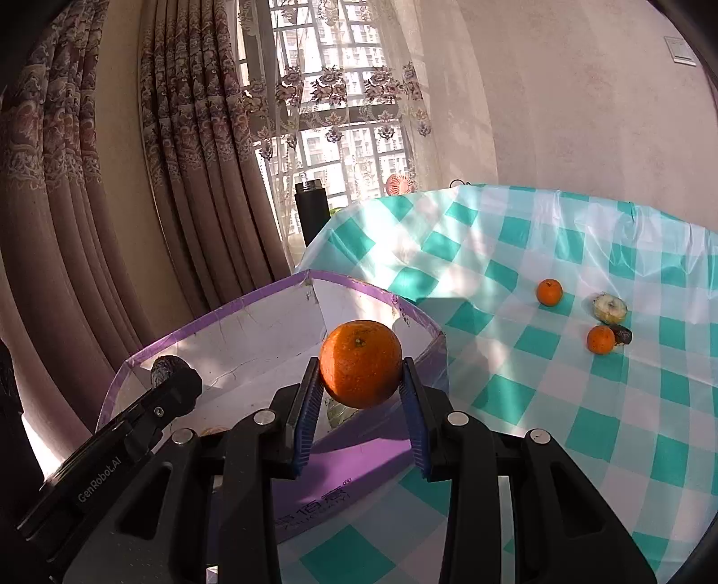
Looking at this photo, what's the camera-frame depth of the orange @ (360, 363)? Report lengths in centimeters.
approx. 10.4cm

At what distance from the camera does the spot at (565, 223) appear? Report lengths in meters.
approx. 0.378m

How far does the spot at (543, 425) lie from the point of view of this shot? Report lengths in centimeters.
approx. 21.1cm

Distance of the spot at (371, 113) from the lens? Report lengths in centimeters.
approx. 100.9cm

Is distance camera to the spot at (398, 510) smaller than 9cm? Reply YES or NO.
NO

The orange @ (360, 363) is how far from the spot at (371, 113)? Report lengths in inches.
approx. 48.2in

